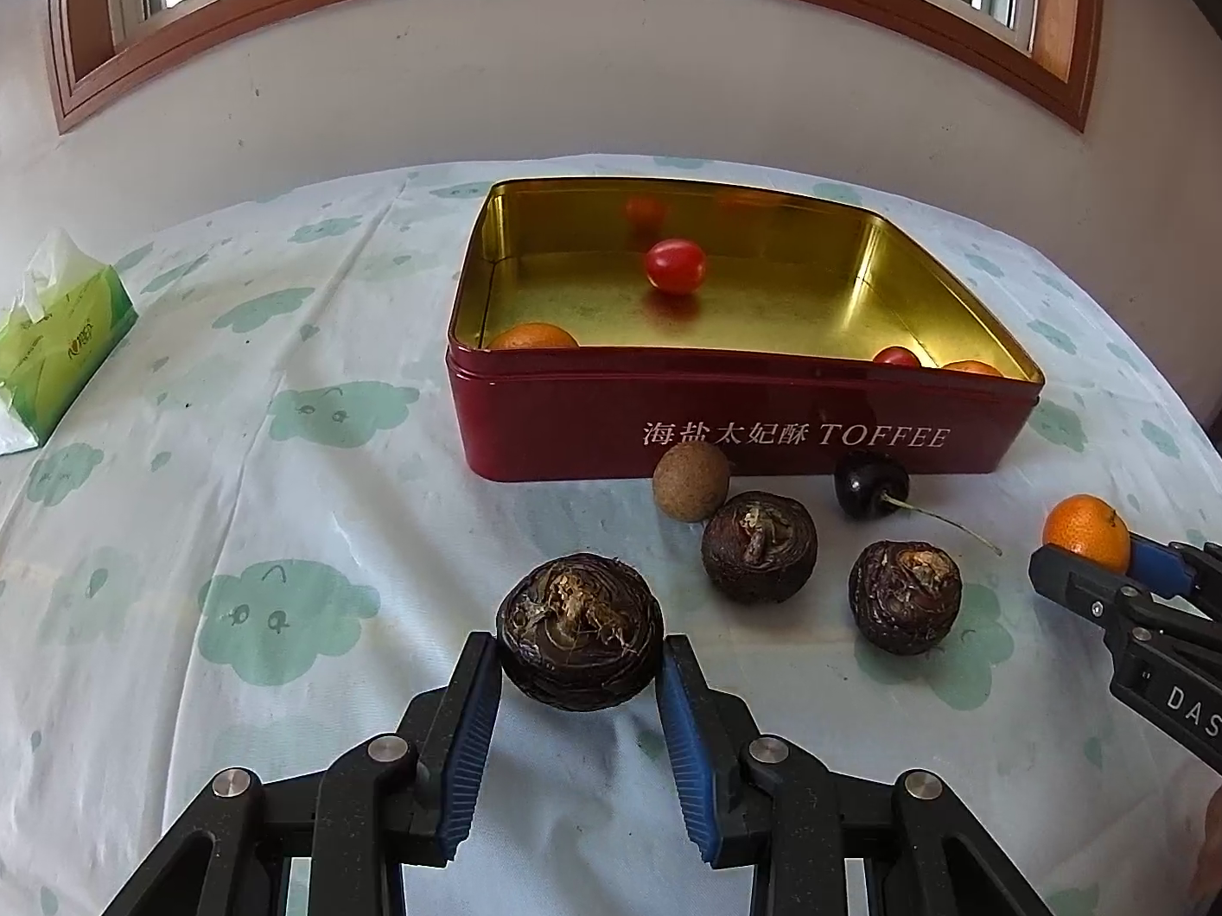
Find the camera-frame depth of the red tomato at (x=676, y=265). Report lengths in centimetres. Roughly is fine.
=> 24 cm.
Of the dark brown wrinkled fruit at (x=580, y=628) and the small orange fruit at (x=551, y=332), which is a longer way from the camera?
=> The small orange fruit.
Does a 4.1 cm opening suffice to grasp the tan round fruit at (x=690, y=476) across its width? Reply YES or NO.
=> YES.
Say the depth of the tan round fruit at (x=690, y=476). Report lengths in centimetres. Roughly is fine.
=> 15 cm.
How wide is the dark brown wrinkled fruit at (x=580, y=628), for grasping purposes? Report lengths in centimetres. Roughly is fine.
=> 4 cm.
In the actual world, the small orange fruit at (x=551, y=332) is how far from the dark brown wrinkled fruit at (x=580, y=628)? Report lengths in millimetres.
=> 113 mm.
